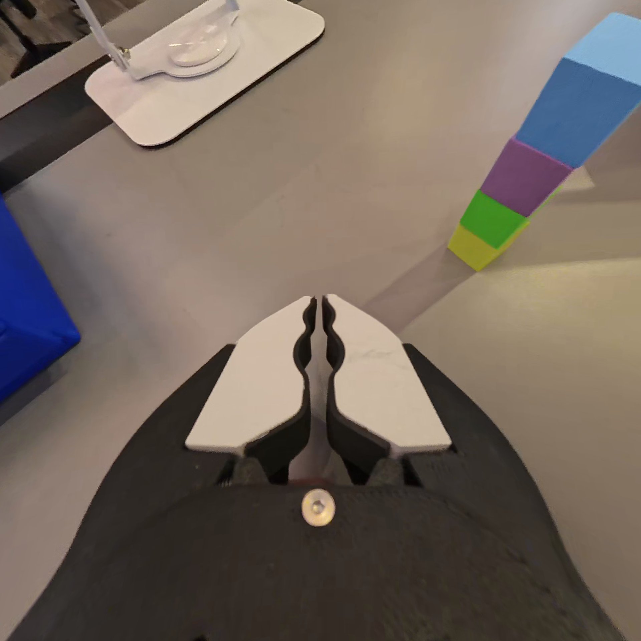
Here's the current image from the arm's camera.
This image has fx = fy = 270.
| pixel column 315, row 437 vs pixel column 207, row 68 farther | pixel column 207, row 68 |
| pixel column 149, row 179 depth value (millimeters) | 231 |
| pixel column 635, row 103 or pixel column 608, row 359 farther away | pixel column 608, row 359 |
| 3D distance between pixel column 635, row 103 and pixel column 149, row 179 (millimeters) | 288 |
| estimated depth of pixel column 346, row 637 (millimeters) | 36 |
